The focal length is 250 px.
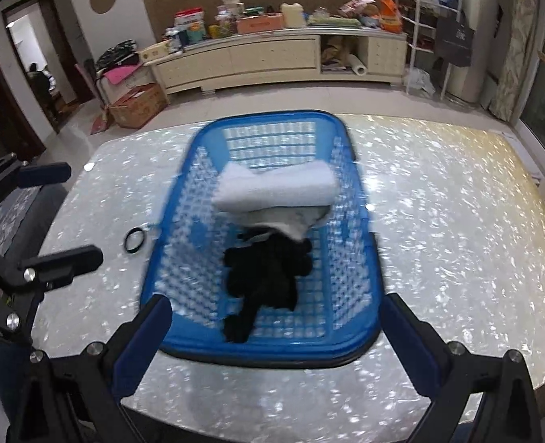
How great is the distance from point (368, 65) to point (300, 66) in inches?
18.19

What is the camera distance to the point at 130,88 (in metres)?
1.491

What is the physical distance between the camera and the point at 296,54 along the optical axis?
1.299m

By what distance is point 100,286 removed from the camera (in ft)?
1.074

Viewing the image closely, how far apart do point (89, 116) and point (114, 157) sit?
2424mm

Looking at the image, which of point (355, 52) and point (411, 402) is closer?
point (411, 402)

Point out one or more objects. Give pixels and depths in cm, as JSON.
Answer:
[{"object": "glittery worktop", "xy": [455, 212], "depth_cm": 32.2}, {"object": "basket", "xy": [359, 272], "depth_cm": 18.6}, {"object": "white towel", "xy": [274, 188], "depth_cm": 24.7}]

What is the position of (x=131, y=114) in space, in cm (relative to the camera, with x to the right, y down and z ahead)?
(-95.8, -72.9, 135.6)

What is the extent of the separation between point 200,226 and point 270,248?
0.271 ft

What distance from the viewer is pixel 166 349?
0.470 feet

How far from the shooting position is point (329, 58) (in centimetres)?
143.0

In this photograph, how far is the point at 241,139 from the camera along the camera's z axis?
30.8cm

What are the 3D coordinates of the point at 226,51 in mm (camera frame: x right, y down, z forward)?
(-299, -1085, 1283)

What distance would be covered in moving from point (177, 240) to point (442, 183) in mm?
425

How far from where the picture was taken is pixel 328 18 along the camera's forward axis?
1.101 meters

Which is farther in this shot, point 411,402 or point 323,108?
point 323,108

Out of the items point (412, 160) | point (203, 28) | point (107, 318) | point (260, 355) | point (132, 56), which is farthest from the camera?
point (132, 56)

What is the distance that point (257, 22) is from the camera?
3.654ft
